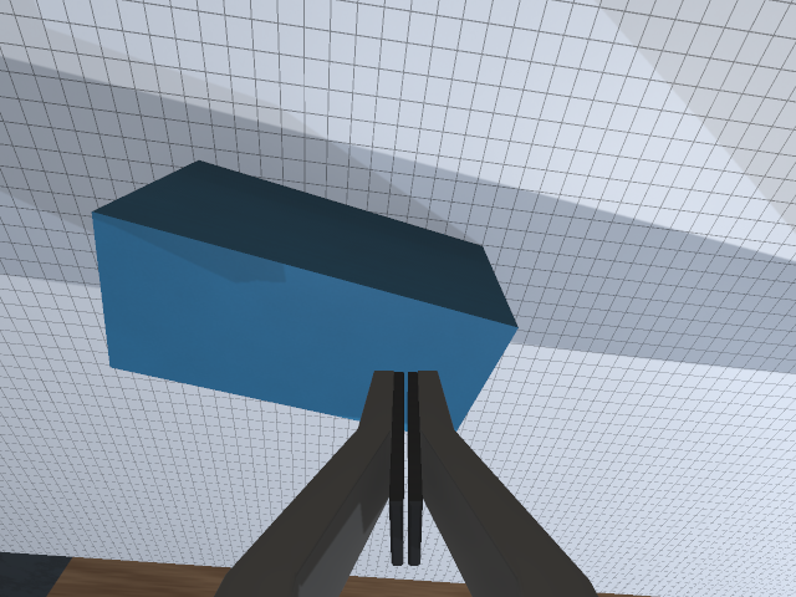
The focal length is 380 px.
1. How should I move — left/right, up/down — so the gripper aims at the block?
Roughly 3.3 centimeters to the left and 1.4 centimeters up.
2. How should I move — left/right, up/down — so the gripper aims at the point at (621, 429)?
Roughly 13.1 centimeters to the right and 11.6 centimeters down.
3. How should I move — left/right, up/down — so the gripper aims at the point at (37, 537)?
Roughly 29.1 centimeters to the left and 25.0 centimeters down.
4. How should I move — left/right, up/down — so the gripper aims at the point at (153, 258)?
Roughly 6.9 centimeters to the left and 2.5 centimeters up.
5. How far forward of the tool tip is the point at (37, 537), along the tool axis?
Around 9.2 centimeters to go.
